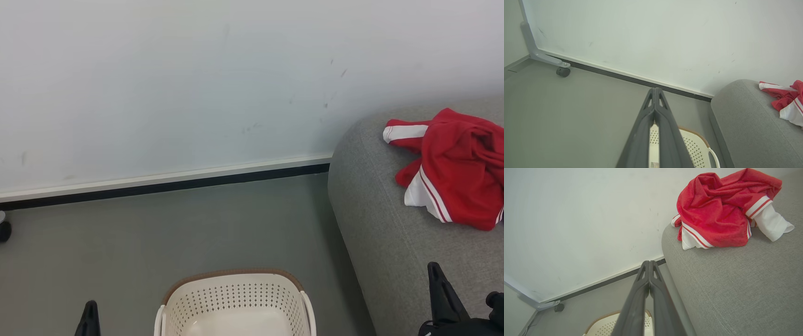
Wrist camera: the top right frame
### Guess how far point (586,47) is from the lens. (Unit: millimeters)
682 millimeters.

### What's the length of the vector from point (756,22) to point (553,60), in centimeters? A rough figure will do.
107 centimeters.

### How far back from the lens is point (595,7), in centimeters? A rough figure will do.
55 centimeters.

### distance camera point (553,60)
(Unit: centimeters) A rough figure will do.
65 centimeters.

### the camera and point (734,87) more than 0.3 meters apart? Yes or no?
Yes.

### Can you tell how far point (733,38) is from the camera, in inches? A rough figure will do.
24 inches.

